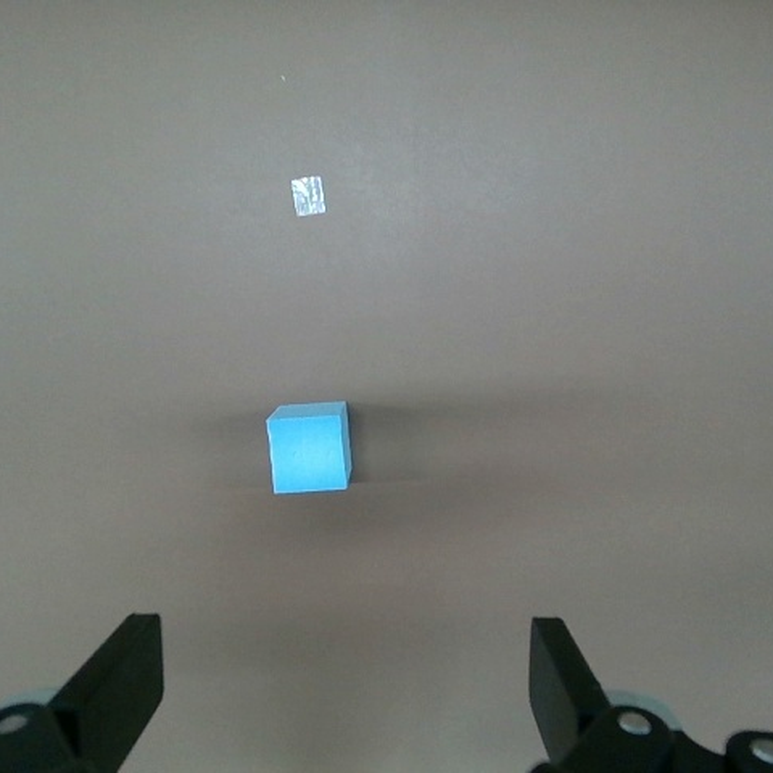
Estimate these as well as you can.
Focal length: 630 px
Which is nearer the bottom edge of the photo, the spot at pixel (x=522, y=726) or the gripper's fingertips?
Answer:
The spot at pixel (x=522, y=726).
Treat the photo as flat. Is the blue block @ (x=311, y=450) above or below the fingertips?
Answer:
Above.
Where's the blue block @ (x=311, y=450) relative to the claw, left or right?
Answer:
Left.
